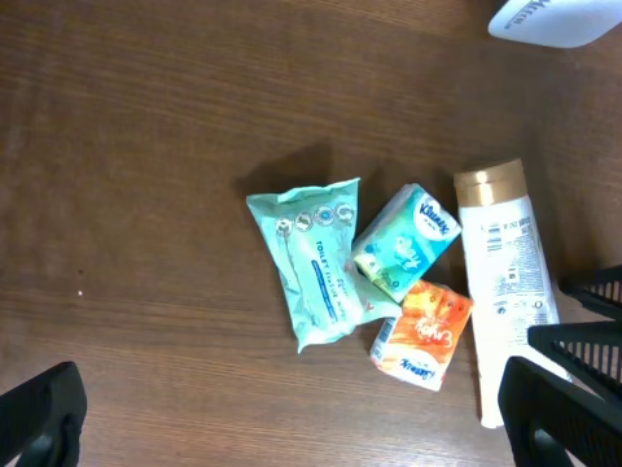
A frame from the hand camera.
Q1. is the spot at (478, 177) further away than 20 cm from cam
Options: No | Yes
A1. Yes

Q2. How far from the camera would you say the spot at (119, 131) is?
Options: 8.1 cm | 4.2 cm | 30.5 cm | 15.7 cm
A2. 30.5 cm

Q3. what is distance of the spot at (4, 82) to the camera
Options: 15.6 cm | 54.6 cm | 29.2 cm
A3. 29.2 cm

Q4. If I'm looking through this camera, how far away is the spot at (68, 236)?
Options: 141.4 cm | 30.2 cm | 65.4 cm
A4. 30.2 cm

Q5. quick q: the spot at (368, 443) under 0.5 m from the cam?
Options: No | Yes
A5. Yes

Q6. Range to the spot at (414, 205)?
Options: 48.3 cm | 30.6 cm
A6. 30.6 cm

